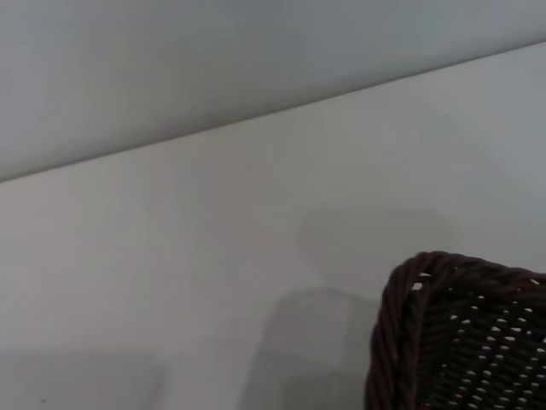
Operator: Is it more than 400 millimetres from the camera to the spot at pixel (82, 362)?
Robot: No
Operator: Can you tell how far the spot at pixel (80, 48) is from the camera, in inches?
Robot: 10.7 inches
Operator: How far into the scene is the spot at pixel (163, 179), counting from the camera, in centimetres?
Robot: 32.7 centimetres
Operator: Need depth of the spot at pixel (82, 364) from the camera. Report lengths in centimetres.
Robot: 25.4 centimetres
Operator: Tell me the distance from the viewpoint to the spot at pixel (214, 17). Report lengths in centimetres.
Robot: 29.0 centimetres
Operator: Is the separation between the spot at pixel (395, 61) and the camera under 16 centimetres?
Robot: No
